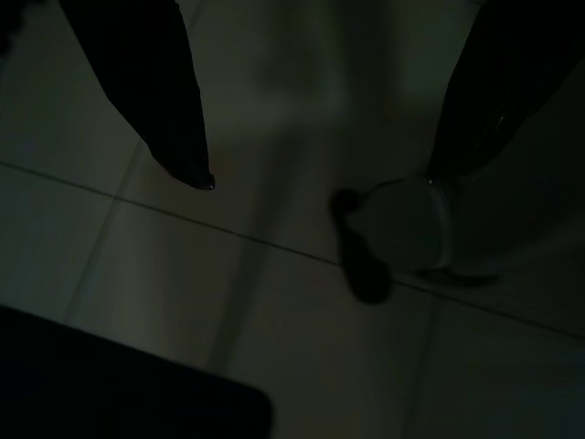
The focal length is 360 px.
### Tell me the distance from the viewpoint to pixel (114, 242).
About 61.4 centimeters

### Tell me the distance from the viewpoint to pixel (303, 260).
About 58.3 centimeters

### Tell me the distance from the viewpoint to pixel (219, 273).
About 58.8 centimeters

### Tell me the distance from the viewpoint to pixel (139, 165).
About 64.5 centimeters

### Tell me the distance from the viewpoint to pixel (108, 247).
About 61.3 centimeters

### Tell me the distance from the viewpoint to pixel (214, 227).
About 60.8 centimeters

